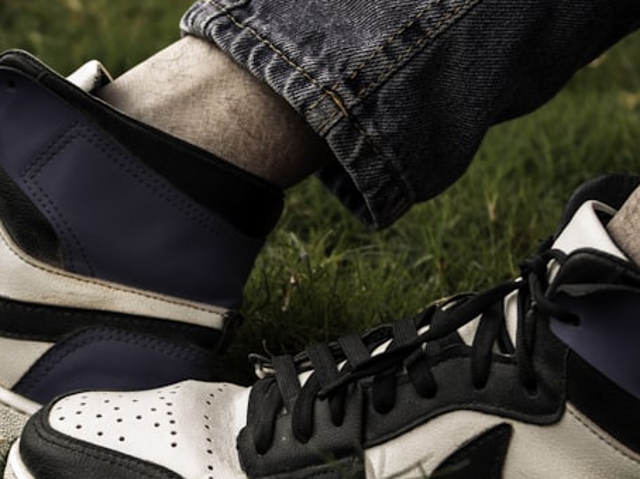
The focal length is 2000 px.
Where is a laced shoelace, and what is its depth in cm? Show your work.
Position in the image: (408, 352)
Opposite edges: (247, 414), (554, 302)
Size in pixels = √((554 - 247)² + (414 - 302)²) = 327 px
Physical size ≈ 10.9 cm
Depth = focal length × physical size / size in pixels = 2000 × 10.9 / 327 = 66.7 cm
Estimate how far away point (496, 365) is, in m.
0.640
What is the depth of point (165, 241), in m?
0.704
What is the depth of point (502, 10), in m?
0.665
